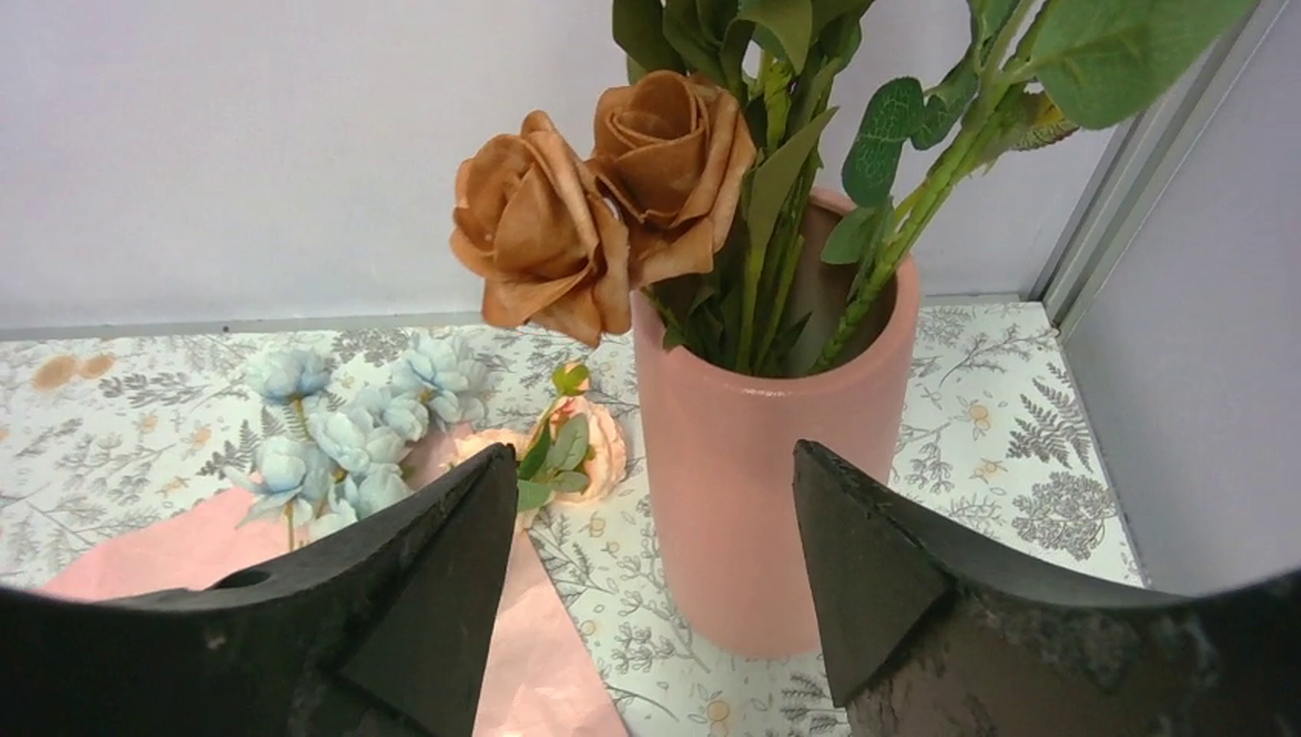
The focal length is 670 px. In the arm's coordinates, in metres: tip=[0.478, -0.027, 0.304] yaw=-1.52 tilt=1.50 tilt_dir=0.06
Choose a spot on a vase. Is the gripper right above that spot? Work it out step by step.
Vase: at (724, 421)
Going straight down, the gripper lands at: (718, 702)
Offset right in the picture ≈ 0.016 m
Offset up in the picture ≈ 0.033 m
Picture right, in the arm's axes = (cos(yaw), sin(yaw)) = (cos(-1.52), sin(-1.52)) = (0.051, -0.999)
Picture up, in the arm's axes = (-sin(yaw), cos(yaw)) = (0.999, 0.051)
Move = offset right × picture right + offset up × picture up = 0.016 × (0.051, -0.999) + 0.033 × (0.999, 0.051) = (0.034, -0.014) m
Goal = tip + move = (0.478, -0.027) + (0.034, -0.014) = (0.512, -0.041) m
Length of the move = √(0.034² + (-0.014)²) = 0.037 m
Lined up (within 0.02 m)? 0.037 ≥ 0.02, so no
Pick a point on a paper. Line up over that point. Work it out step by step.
Paper: at (543, 699)
Going straight down, the gripper lands at: (718, 702)
Offset right in the picture ≈ -0.104 m
Offset up in the picture ≈ 0.002 m
Picture right, in the arm's axes = (cos(yaw), sin(yaw)) = (cos(-1.52), sin(-1.52)) = (0.051, -0.999)
Picture up, in the arm's axes = (-sin(yaw), cos(yaw)) = (0.999, 0.051)
Move = offset right × picture right + offset up × picture up = -0.104 × (0.051, -0.999) + 0.002 × (0.999, 0.051) = (-0.003, 0.104) m
Goal = tip + move = (0.478, -0.027) + (-0.003, 0.104) = (0.475, 0.077) m
Length of the move = √((-0.003)² + 0.104²) = 0.104 m
Lined up before moving (within 0.02 m)? 0.104 ≥ 0.02, so no
